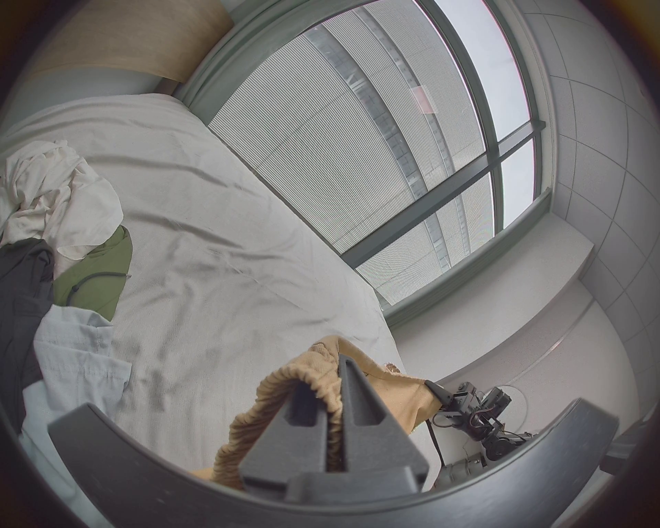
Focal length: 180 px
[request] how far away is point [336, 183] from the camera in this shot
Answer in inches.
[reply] 44.7 in
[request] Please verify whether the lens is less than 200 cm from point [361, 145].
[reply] yes
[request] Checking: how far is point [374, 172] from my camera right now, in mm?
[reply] 1122 mm
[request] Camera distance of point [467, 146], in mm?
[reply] 1043 mm
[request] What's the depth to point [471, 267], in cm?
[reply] 158.8 cm
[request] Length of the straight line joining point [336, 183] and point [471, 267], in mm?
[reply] 1630 mm
